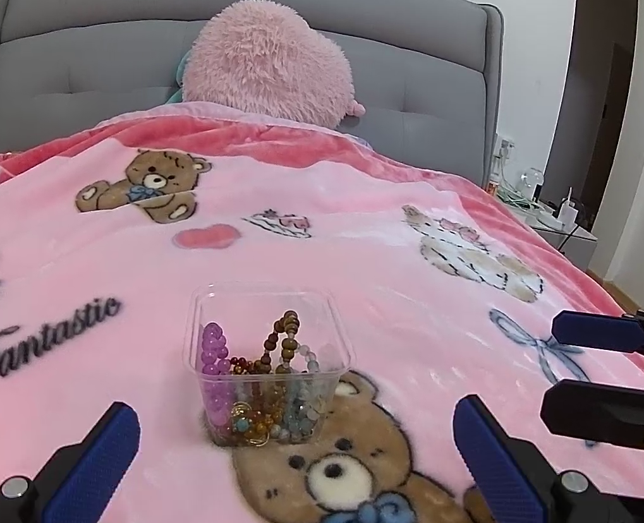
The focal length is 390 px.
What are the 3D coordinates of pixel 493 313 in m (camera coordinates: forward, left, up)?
(0.407, -0.194, -0.055)

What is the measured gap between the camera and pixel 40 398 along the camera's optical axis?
0.668 feet

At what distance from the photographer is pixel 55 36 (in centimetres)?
73.6

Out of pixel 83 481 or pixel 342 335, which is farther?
pixel 342 335

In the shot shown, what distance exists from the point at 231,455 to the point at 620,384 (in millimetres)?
422

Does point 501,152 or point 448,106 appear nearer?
point 448,106

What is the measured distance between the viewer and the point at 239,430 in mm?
222

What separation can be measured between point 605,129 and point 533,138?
9.506 ft

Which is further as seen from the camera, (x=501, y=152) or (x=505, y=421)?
(x=501, y=152)

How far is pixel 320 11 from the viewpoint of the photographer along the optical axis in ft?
2.928

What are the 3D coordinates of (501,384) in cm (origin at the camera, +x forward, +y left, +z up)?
(30.2, -15.9, -10.4)

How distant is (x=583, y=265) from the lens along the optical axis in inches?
46.68

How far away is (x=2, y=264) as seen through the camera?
0.302 metres

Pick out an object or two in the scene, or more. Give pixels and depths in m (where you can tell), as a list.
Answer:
- fluffy pink pillow (266, 62): 0.755 m
- grey headboard (83, 62): 0.764 m
- pink blanket (367, 266): 0.447 m
- clear plastic cup (268, 367)
- cluttered nightstand (545, 219): 1.128 m

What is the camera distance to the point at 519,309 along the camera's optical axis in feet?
1.428

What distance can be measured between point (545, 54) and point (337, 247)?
1402 mm

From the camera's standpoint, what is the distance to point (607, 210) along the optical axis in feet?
6.192

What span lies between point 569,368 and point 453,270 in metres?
0.190
